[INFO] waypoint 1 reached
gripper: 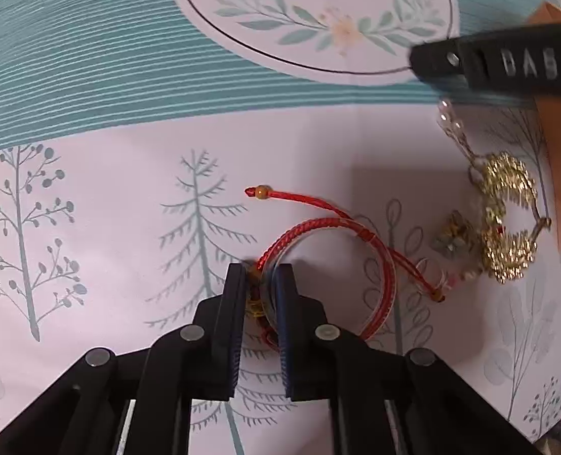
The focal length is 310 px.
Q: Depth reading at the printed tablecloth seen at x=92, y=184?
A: 0.127 meters
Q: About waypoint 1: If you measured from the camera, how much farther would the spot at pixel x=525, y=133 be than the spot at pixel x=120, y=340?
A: 0.029 meters
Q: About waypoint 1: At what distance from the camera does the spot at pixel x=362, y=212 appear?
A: 0.139 meters
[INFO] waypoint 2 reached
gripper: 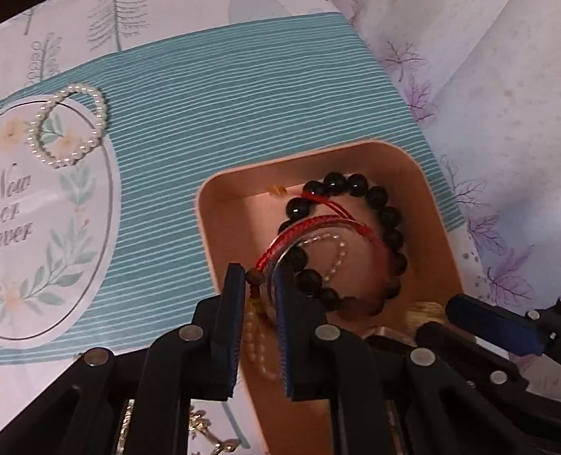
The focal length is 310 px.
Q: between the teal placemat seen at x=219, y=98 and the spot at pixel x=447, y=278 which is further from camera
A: the teal placemat seen at x=219, y=98
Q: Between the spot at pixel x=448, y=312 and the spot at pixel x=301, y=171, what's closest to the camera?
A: the spot at pixel x=448, y=312
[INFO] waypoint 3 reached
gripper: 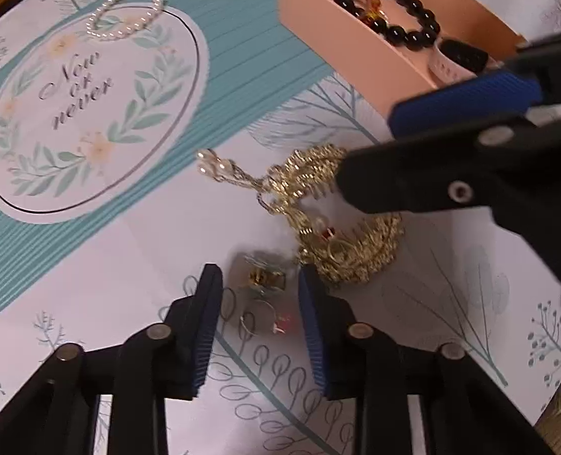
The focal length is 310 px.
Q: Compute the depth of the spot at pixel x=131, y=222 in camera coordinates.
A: 0.149 meters
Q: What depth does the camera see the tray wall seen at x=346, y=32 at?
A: 0.147 meters
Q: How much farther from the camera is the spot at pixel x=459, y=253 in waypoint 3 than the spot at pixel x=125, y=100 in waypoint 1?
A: 0.021 meters
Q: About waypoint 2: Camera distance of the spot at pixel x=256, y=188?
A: 0.181 meters
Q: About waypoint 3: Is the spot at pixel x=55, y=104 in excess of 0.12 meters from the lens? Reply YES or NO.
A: YES
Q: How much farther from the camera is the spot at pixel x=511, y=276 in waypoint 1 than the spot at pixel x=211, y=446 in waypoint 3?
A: 0.021 meters
